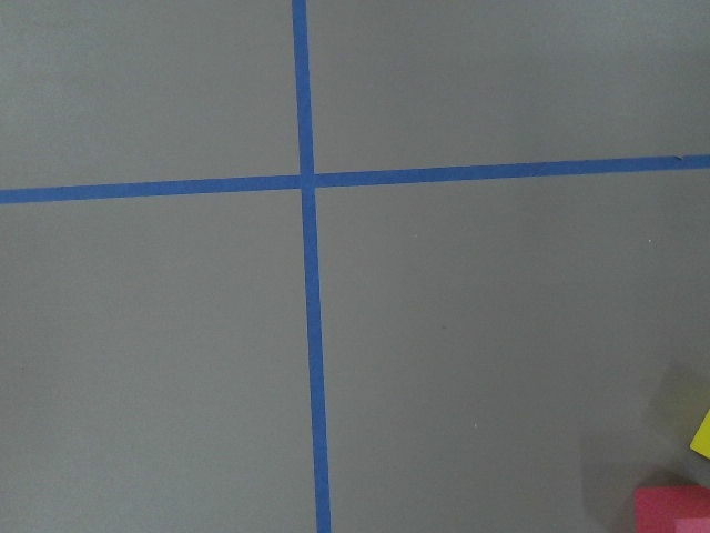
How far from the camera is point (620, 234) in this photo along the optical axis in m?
0.368

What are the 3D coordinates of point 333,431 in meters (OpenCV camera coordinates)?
(-0.015, 0.115, 0.365)

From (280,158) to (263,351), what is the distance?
0.139 metres

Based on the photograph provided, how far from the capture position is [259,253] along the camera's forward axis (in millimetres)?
368

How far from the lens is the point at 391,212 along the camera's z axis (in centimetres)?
36.9

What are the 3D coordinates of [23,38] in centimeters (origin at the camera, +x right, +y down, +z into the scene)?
(-24.1, -16.7, 37.1)

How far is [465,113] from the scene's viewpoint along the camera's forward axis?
37.0cm

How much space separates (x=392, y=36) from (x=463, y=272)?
17.8cm

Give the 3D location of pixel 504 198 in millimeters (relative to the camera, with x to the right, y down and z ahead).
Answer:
(107, -51, 369)

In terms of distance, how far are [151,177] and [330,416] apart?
0.701ft

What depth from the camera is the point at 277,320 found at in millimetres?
367

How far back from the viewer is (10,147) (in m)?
0.370

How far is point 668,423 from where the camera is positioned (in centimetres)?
36.5

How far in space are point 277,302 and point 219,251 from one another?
0.183 feet

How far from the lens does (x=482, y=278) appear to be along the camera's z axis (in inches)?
14.47

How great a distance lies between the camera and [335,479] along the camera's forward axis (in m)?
0.365

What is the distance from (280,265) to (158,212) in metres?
0.095

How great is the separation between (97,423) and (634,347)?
1.266 ft
